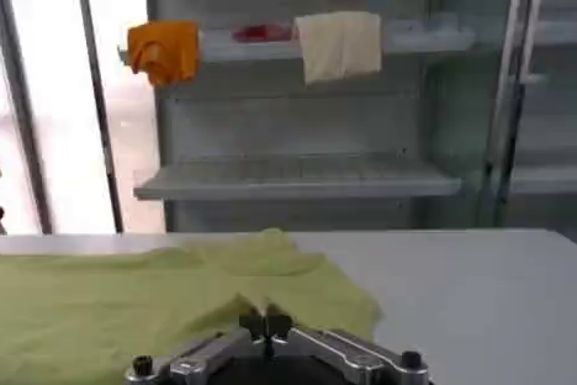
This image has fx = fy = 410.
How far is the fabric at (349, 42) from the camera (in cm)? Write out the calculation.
True span ≈ 19.1 cm
Edge pixels: (302, 50), (380, 38)
Apparent span = sqrt((380 - 302)^2 + (50 - 38)^2) = 79 px
Depth = focal length * true span / apparent span = 410 * 19.1 / 79 = 99.1 cm
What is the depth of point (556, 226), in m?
1.402
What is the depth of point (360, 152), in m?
1.446
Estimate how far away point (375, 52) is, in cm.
99.9
